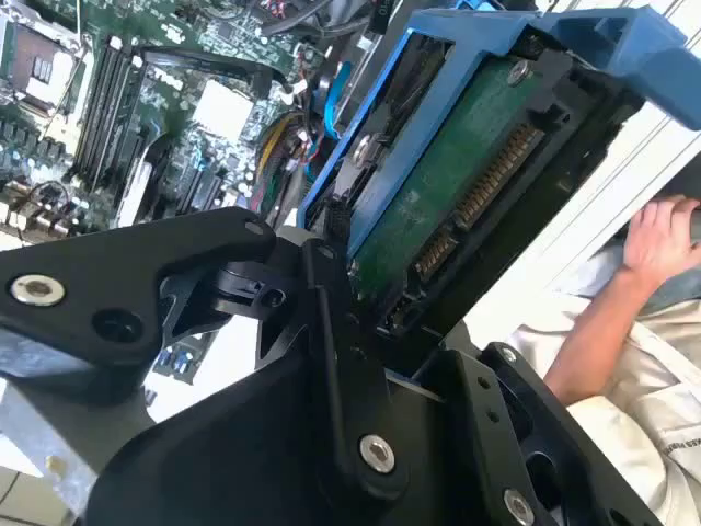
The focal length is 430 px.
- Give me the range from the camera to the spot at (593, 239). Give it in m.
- about 0.513 m
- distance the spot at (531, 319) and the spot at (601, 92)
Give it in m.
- about 0.777 m
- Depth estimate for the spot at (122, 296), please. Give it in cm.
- about 6.9 cm
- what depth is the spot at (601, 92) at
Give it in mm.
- about 81 mm
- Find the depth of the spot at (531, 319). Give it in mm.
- about 790 mm
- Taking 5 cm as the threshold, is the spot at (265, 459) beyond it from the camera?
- yes
